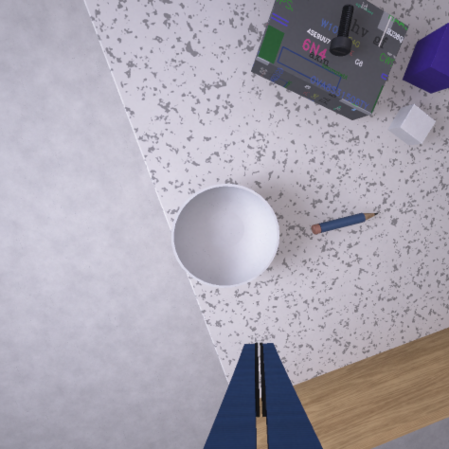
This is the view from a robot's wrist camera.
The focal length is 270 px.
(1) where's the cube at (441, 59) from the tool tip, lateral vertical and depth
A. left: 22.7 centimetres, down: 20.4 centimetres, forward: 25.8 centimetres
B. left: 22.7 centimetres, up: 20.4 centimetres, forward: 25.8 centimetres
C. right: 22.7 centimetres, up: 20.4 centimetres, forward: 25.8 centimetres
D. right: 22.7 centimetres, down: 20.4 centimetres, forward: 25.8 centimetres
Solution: C
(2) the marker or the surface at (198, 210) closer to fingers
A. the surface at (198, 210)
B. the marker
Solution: A
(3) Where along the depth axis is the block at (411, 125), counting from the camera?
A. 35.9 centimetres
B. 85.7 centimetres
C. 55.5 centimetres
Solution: A
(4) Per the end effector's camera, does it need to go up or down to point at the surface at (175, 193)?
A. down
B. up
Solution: B
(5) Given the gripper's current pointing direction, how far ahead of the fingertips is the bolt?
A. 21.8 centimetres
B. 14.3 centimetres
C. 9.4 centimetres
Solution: A
